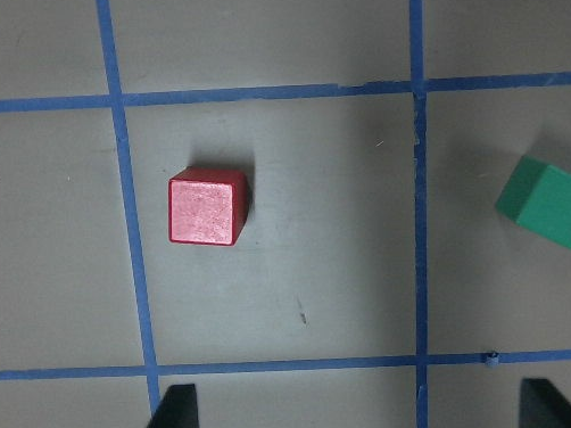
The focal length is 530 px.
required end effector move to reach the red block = left: 91 mm, up: 35 mm and forward: 228 mm
